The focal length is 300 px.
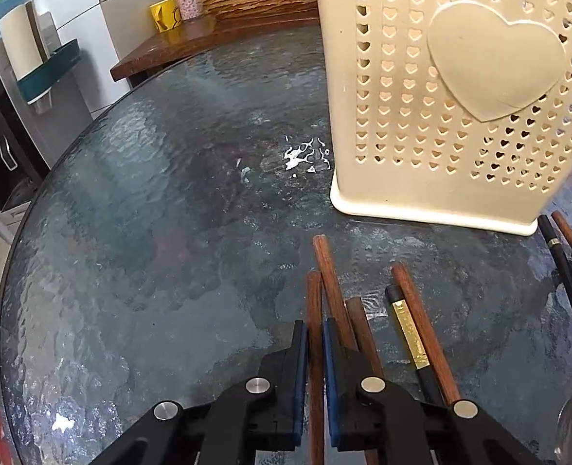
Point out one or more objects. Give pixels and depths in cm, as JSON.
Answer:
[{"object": "brown chopstick", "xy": [315, 308], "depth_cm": 13.0}]

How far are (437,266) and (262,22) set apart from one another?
0.61 meters

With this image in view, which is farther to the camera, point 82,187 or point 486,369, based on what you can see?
point 82,187

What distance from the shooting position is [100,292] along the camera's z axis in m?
0.16

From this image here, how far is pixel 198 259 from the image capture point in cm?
16.4

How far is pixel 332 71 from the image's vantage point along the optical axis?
4.04 inches

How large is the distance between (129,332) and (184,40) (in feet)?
2.10

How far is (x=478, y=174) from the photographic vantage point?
0.12 meters

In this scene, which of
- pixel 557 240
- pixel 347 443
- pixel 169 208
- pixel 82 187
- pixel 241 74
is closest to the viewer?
pixel 347 443

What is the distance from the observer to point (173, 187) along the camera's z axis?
0.679 feet

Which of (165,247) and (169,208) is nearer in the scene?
(165,247)

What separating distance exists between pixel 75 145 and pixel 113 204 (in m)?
0.19

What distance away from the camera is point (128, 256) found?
0.17 metres

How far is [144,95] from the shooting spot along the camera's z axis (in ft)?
1.14

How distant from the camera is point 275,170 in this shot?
0.657ft

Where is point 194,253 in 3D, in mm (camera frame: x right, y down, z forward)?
(-53, 11, 167)

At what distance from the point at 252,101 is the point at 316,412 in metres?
0.27

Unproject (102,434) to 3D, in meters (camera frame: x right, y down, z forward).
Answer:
(-0.099, 0.101, 0.106)
